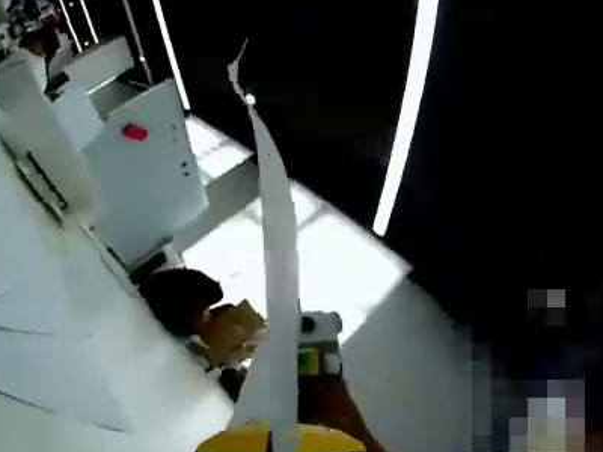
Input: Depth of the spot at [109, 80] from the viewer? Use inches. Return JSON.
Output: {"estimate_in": 189.9}
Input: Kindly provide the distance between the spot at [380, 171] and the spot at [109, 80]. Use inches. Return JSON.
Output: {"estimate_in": 205.9}
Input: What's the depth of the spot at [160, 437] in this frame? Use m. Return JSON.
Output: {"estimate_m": 0.337}
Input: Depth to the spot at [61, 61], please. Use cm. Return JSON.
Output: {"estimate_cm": 430.1}
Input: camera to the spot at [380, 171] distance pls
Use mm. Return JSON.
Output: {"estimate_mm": 3078}
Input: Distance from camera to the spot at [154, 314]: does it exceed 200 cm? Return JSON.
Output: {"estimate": false}
